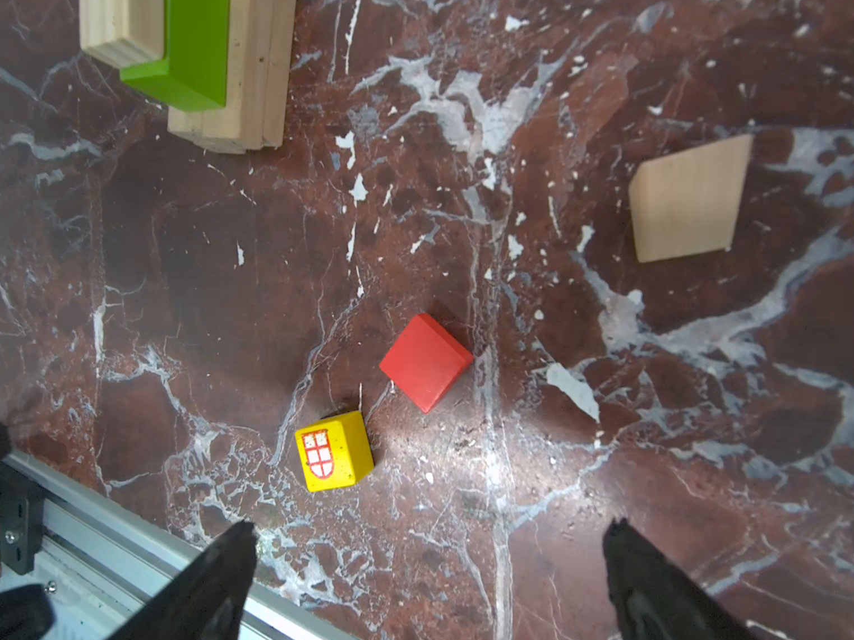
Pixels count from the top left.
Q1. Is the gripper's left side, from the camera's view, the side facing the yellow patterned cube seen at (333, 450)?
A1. yes

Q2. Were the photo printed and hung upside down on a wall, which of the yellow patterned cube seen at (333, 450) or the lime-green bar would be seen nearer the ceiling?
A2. the yellow patterned cube

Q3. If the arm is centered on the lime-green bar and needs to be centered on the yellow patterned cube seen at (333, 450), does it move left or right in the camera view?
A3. right

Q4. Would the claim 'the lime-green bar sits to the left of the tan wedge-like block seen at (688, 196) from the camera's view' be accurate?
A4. yes

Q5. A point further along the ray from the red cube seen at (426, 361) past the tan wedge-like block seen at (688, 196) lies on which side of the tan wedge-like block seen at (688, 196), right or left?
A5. right

